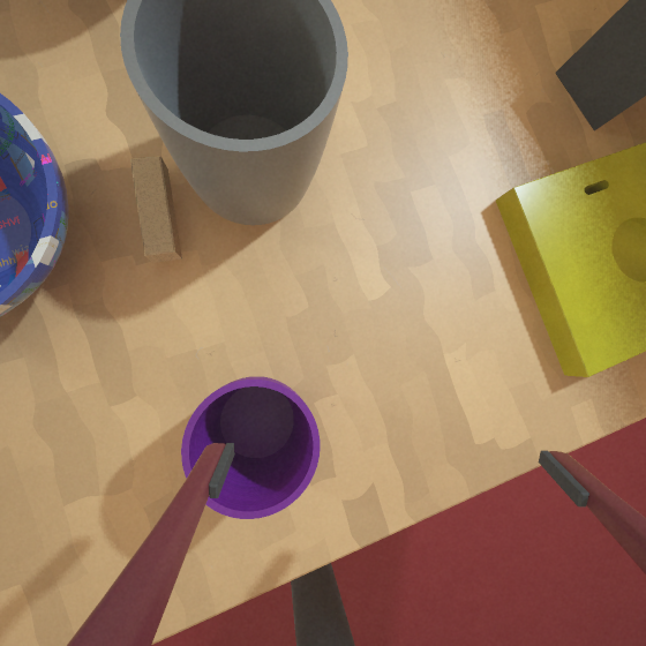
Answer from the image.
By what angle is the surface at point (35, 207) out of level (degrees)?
36 degrees
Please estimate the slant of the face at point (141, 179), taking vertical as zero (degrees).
89 degrees
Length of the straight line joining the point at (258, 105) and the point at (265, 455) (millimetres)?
198 mm
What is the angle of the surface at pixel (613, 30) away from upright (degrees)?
0 degrees
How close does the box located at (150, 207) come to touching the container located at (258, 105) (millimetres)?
10 mm
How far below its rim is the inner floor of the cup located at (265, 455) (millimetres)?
62 mm
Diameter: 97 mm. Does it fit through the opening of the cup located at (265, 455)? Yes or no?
no
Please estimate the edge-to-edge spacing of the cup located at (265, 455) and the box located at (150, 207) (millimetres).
75 mm
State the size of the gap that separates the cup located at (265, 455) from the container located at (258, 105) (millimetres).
81 mm
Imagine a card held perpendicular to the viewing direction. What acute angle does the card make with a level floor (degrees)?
9 degrees
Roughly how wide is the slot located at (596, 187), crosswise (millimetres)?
6 mm
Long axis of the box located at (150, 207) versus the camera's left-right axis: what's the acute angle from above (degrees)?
80 degrees
